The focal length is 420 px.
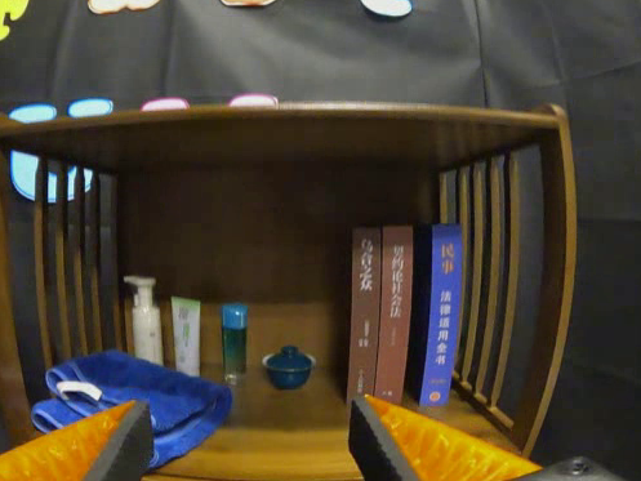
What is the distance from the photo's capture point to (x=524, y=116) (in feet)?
1.149

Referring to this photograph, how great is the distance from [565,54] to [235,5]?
990 mm

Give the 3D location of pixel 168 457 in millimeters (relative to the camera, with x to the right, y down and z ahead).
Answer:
(-139, 248, 345)

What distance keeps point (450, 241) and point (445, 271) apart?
4.2 cm

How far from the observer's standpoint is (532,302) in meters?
1.008

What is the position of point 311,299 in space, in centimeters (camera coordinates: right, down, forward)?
(-1.3, 11.1, 68.3)

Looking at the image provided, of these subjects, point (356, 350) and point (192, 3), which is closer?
point (356, 350)

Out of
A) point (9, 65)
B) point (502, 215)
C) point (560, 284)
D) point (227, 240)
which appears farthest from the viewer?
point (9, 65)

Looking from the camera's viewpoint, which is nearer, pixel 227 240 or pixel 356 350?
pixel 356 350

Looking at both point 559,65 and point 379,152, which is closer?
point 379,152

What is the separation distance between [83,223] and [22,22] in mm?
1093

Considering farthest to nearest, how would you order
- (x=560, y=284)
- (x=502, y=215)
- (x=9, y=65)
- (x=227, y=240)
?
(x=9, y=65), (x=227, y=240), (x=502, y=215), (x=560, y=284)

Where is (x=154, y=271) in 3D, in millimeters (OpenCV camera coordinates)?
(-277, 61, 667)

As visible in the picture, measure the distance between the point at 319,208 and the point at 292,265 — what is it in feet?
0.372

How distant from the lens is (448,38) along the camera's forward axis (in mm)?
1178

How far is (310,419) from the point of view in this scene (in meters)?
0.484

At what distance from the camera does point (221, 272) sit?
0.674 meters

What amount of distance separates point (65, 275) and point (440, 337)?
478 mm

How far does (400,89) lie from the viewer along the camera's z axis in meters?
1.129

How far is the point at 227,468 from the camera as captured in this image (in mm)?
358

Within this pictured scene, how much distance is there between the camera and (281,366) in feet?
1.849

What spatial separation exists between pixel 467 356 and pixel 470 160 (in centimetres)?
30.4

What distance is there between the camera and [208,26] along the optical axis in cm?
105.4
